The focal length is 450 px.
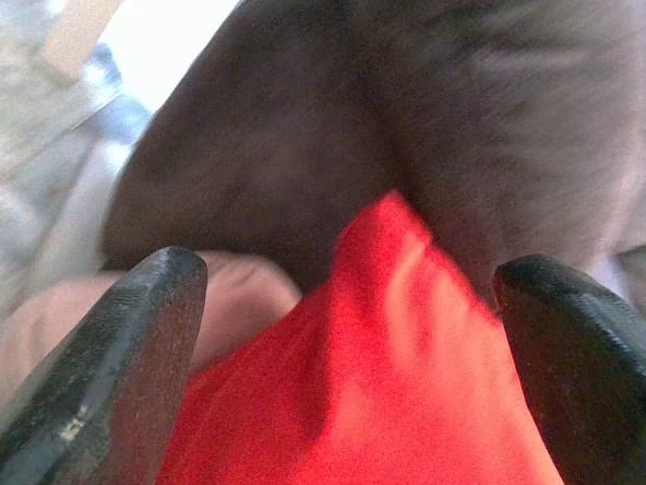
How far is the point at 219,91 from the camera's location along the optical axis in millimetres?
281

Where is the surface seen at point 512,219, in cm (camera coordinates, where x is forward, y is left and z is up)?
(20.8, -8.9, 1.1)

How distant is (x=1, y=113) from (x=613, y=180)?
634mm

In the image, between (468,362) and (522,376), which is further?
(468,362)

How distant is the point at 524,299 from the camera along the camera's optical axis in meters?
0.09

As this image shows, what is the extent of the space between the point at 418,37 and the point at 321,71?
2.53 inches

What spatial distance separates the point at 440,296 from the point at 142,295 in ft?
0.46

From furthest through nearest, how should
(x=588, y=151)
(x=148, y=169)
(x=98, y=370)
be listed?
(x=148, y=169) > (x=588, y=151) > (x=98, y=370)

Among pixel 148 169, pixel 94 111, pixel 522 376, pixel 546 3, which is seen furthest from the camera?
pixel 94 111

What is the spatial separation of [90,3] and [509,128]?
1.746 ft

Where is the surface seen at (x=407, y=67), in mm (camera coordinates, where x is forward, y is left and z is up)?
(190, -36, 75)

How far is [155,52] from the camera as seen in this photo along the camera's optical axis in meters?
0.74

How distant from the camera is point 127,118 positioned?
0.66 metres

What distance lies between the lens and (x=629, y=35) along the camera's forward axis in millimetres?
166

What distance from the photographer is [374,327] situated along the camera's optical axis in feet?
0.60

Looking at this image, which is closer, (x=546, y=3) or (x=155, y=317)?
(x=155, y=317)

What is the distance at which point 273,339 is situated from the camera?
21.0 centimetres

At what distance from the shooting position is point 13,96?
1.805 ft

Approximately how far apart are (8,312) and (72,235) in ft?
0.38

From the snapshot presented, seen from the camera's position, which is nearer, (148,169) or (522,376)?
(522,376)

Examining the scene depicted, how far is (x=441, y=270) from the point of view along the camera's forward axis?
192 millimetres

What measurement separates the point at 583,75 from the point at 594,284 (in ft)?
0.42

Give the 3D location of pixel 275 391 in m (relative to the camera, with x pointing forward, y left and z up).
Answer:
(0.190, 0.020, -0.064)
